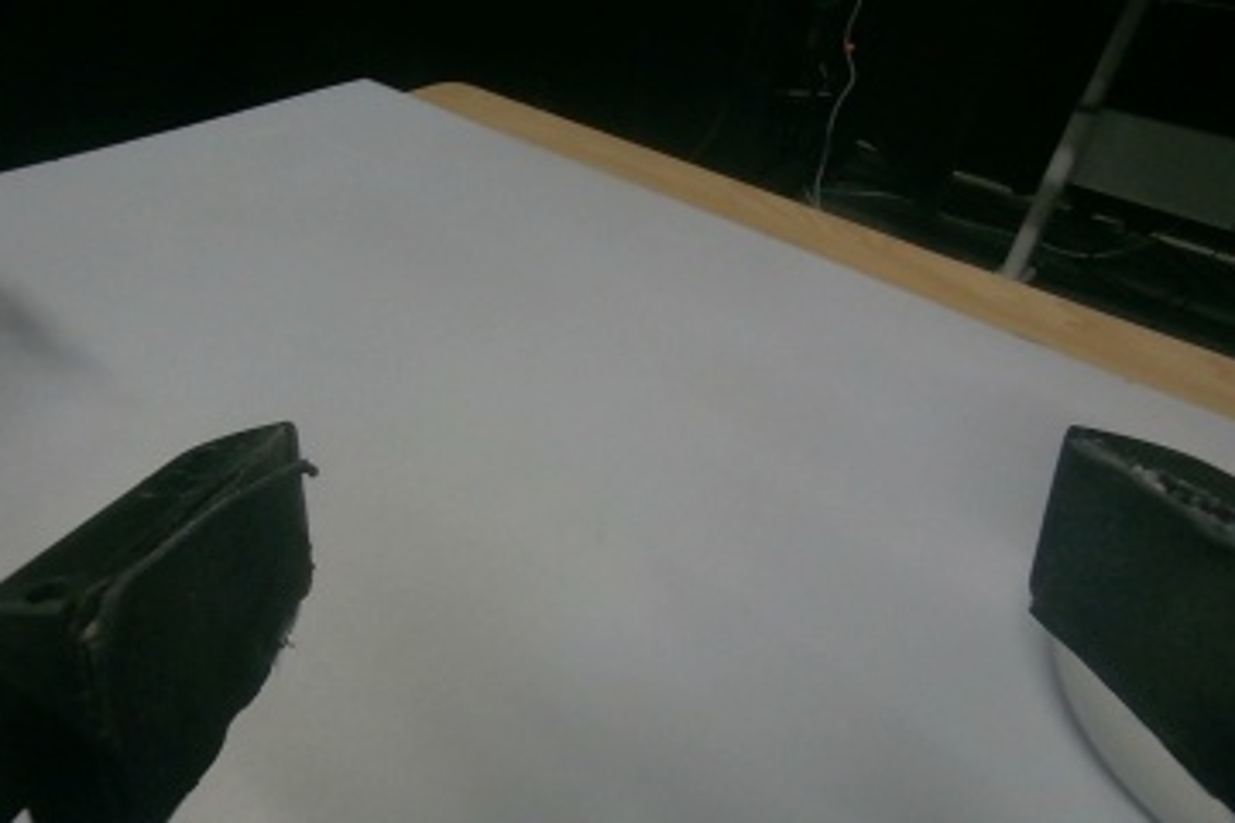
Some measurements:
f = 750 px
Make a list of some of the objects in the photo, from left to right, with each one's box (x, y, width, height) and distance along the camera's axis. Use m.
metal pole: [998, 0, 155, 281], 1.607 m
white round plate: [1053, 638, 182, 185], 0.199 m

